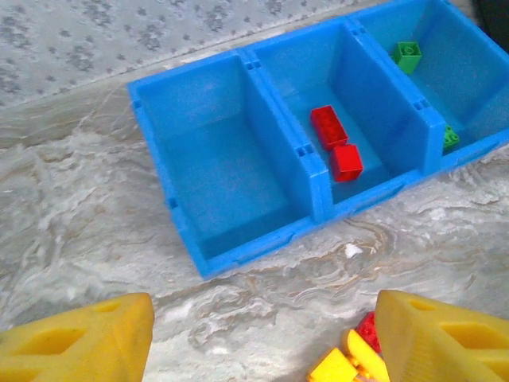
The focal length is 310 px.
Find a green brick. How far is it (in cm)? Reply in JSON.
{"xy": [408, 56], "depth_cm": 48.5}
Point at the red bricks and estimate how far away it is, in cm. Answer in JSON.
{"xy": [333, 143], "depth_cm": 43.6}
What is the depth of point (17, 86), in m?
0.494
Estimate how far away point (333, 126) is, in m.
0.450
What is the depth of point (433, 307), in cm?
7.6
